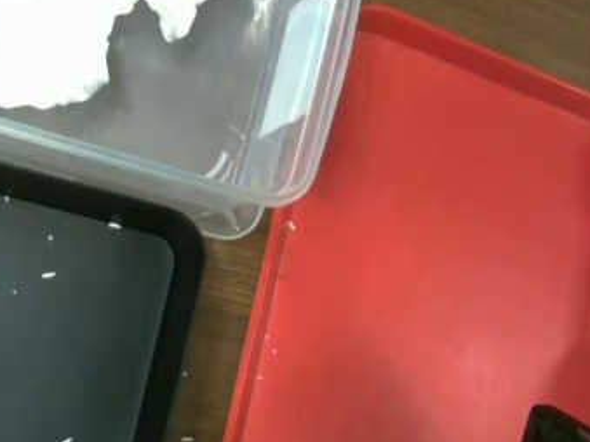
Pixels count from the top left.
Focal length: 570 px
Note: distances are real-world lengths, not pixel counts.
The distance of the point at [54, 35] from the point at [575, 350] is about 398 millimeters.
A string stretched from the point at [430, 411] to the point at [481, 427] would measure 41 millimeters.
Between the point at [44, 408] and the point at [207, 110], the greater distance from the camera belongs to the point at [207, 110].
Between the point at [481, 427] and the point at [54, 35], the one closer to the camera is the point at [54, 35].
